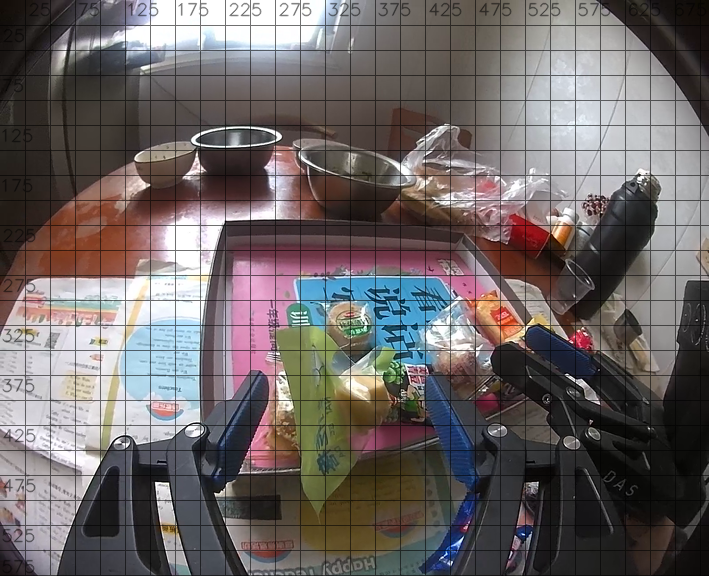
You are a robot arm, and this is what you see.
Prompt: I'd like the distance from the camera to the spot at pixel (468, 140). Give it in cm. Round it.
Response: approx. 104 centimetres

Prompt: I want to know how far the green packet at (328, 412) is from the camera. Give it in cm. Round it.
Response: approx. 11 centimetres

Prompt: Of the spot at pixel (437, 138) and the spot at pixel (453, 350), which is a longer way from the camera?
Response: the spot at pixel (437, 138)

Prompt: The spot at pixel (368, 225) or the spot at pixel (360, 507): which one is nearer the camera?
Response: the spot at pixel (360, 507)

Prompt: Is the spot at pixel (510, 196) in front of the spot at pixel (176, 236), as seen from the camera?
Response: no

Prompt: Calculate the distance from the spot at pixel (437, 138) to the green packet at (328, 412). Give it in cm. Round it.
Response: approx. 37 centimetres

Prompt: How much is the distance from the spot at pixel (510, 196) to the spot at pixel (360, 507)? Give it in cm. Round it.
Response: approx. 40 centimetres

